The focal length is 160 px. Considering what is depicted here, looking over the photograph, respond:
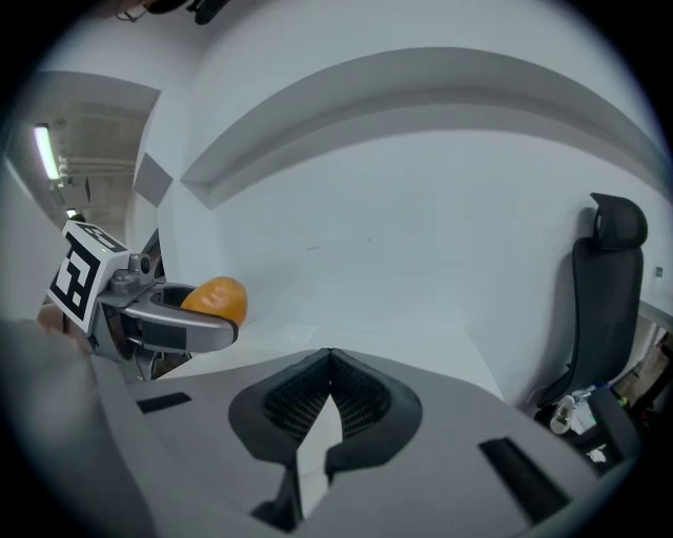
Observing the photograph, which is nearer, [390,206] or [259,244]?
[390,206]

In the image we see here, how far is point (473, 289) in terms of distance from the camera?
359 millimetres

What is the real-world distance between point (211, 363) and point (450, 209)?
815 millimetres

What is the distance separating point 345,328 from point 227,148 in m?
0.793

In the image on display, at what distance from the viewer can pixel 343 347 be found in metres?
0.420

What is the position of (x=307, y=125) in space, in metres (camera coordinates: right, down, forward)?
(-0.093, -0.479, 0.417)

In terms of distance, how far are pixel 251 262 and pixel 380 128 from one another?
646 mm

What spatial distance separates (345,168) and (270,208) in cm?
29.1

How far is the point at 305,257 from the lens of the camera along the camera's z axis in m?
0.511

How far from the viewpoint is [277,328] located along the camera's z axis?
0.572m

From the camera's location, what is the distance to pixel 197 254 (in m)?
0.616

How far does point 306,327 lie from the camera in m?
0.553

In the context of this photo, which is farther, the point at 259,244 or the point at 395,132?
the point at 259,244

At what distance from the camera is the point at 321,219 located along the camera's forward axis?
0.467 meters

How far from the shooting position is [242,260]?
2.048 ft

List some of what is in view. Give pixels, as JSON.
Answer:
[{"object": "black chair", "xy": [605, 304]}]

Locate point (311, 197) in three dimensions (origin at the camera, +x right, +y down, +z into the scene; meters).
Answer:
(-0.074, -0.224, 0.463)

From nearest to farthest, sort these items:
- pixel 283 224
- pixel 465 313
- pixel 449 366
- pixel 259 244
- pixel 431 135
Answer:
pixel 449 366 → pixel 431 135 → pixel 465 313 → pixel 283 224 → pixel 259 244
